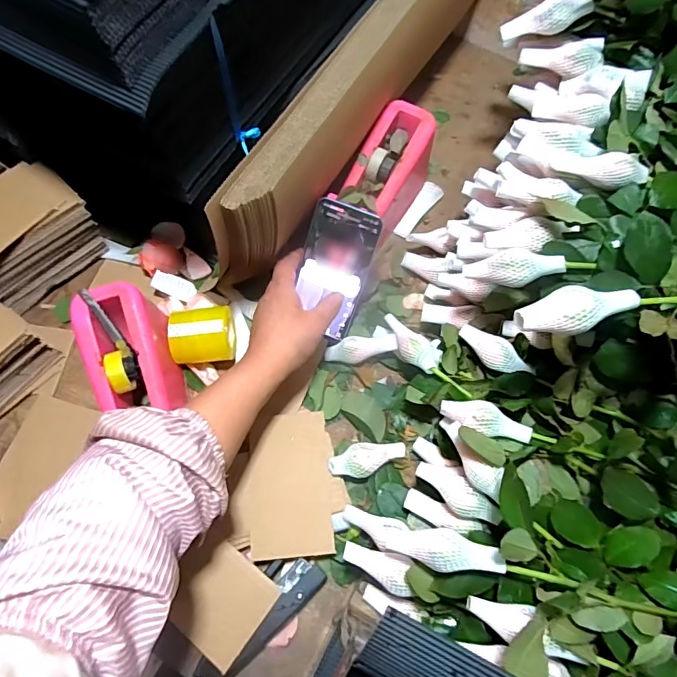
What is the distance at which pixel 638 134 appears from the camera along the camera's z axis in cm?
43.5

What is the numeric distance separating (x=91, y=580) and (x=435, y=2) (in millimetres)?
635

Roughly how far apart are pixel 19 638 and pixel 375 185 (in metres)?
0.502

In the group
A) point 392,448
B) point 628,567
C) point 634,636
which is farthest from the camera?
point 392,448

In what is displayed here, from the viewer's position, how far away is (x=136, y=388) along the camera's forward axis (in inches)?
17.98

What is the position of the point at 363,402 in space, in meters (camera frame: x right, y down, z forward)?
(0.028, 0.071, 0.523)

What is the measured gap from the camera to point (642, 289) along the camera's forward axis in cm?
36.6

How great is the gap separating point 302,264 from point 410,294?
5.61 inches

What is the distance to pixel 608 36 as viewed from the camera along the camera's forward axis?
489 millimetres

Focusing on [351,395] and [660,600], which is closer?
[660,600]

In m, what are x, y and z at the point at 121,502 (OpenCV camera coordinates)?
(-0.141, 0.106, 0.308)

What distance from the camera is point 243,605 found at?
1.420ft

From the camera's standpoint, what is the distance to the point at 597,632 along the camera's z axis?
1.090ft

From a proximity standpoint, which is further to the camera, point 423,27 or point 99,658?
point 423,27

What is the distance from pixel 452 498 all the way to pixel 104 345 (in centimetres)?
35.7

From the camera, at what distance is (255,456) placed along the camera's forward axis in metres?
0.484

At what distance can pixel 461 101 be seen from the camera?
708 mm

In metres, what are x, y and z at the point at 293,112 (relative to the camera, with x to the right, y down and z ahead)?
(-0.040, -0.203, 0.425)

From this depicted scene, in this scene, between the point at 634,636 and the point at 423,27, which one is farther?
the point at 423,27

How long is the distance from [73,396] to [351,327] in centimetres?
32.1

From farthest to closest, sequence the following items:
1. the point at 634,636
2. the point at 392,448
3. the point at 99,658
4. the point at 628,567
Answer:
1. the point at 392,448
2. the point at 628,567
3. the point at 634,636
4. the point at 99,658

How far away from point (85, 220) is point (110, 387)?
21.1 centimetres

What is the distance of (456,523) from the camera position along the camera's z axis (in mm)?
435
